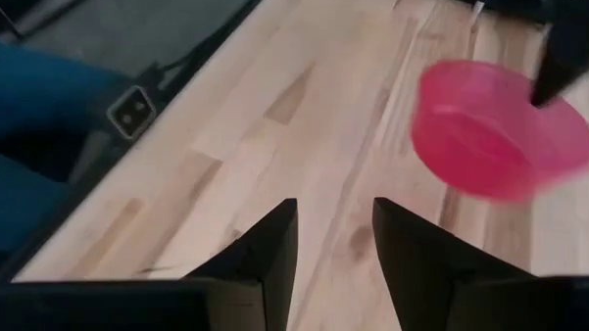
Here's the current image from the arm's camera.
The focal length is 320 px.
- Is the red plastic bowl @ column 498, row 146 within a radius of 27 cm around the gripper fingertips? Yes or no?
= Yes
